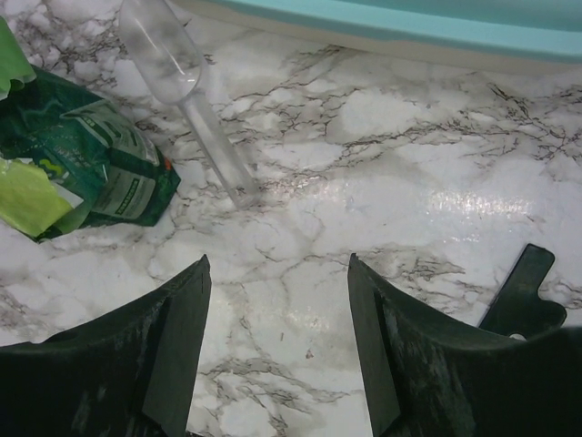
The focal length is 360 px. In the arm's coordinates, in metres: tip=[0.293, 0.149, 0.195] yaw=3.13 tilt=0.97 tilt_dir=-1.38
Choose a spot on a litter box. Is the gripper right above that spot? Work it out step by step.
Litter box: pixel (528, 36)
Going straight down, the gripper lands at: (344, 255)
Error right in the image ≈ 0.123 m
Error up in the image ≈ 0.124 m
Image right, in the arm's axes = (cos(yaw), sin(yaw)) = (cos(3.13), sin(3.13)) = (-1.000, 0.012)
Image up, in the arm's axes = (-sin(yaw), cos(yaw)) = (-0.012, -1.000)
Move = error right * image right + error up * image up = 0.123 * (-1.000, 0.012) + 0.124 * (-0.012, -1.000) = (-0.124, -0.123) m
New position = tip + move = (0.293, 0.149) + (-0.124, -0.123) = (0.169, 0.026) m
Distance to move = sqrt((-0.124)^2 + (-0.123)^2) = 0.175 m
Lined up (within 0.02 m)? 0.175 >= 0.02, so no
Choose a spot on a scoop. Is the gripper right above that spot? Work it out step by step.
Scoop: pixel (173, 67)
Going straight down, the gripper lands at: (344, 255)
Error right in the image ≈ -0.173 m
Error up in the image ≈ 0.195 m
Image right, in the arm's axes = (cos(yaw), sin(yaw)) = (cos(3.13), sin(3.13)) = (-1.000, 0.012)
Image up, in the arm's axes = (-sin(yaw), cos(yaw)) = (-0.012, -1.000)
Move = error right * image right + error up * image up = -0.173 * (-1.000, 0.012) + 0.195 * (-0.012, -1.000) = (0.171, -0.197) m
New position = tip + move = (0.293, 0.149) + (0.171, -0.197) = (0.464, -0.048) m
Distance to move = sqrt(0.171^2 + (-0.197)^2) = 0.261 m
Lined up (within 0.02 m)? 0.261 >= 0.02, so no
